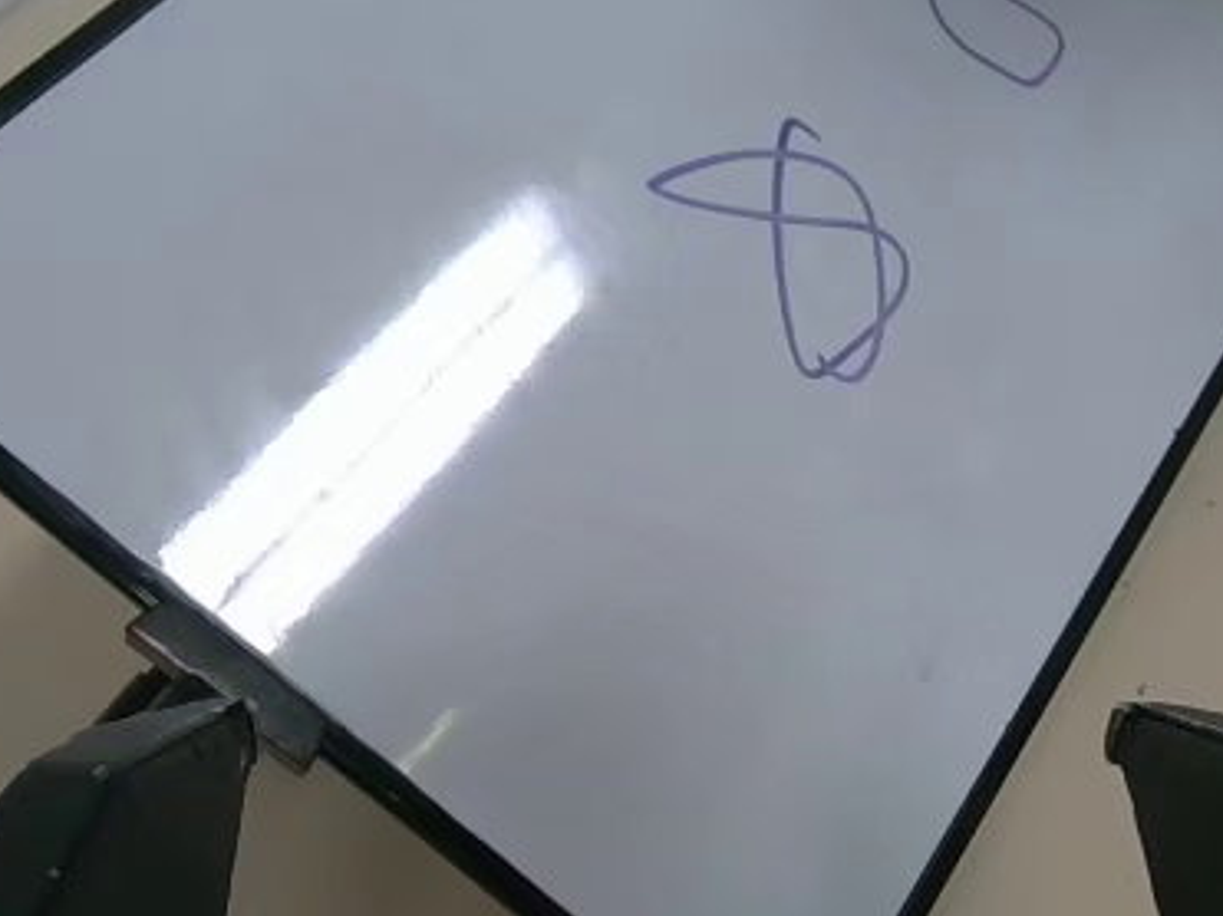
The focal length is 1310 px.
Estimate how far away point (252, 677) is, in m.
0.181
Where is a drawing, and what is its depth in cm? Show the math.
Pixel: (852, 364)
Edges: (728, 153), (882, 342)
Apparent span = √((882 − 728)² + (342 − 153)²) = 244 px
Physical span ≈ 4.4 cm
Depth = focal length × physical span / apparent span = 1310 × 4.4 / 244 = 23.6 cm
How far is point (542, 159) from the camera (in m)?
0.220
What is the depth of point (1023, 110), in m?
0.262
